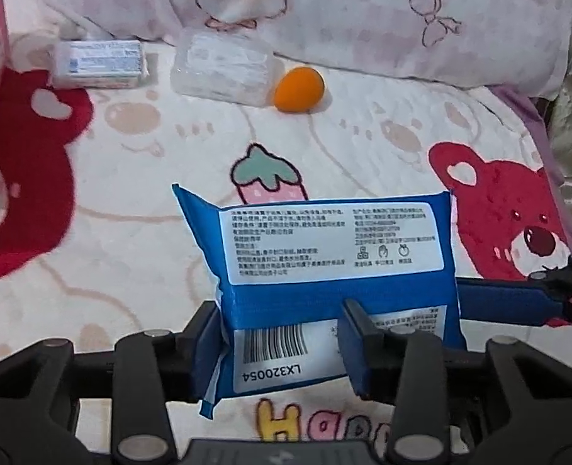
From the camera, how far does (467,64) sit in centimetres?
49.7

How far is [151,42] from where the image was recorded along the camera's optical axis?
416mm

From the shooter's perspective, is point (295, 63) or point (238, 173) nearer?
point (238, 173)

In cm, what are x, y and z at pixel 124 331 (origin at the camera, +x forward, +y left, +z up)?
(29.6, 10.7, -6.7)

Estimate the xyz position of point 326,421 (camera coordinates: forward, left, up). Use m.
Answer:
(0.306, -0.028, -0.131)

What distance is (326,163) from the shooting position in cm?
42.1

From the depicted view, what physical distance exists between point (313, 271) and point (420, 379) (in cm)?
8.3

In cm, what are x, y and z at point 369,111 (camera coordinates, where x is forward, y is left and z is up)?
(46.8, -8.7, 12.4)

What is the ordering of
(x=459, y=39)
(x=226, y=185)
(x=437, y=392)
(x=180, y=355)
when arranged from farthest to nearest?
(x=459, y=39), (x=226, y=185), (x=180, y=355), (x=437, y=392)

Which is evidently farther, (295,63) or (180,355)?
(295,63)

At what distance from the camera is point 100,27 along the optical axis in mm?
381

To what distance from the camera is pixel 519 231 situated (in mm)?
458

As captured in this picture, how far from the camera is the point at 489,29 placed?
466mm

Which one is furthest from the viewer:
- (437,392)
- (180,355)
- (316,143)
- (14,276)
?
(316,143)

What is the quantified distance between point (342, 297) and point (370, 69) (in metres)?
0.388

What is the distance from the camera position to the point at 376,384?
106mm

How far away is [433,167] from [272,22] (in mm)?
218

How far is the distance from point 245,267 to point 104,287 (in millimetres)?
190

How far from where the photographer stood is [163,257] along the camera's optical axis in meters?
0.332

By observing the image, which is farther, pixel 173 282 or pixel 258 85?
pixel 258 85

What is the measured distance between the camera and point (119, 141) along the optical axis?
1.192ft

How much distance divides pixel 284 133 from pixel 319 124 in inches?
1.59

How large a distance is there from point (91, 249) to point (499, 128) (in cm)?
48.2
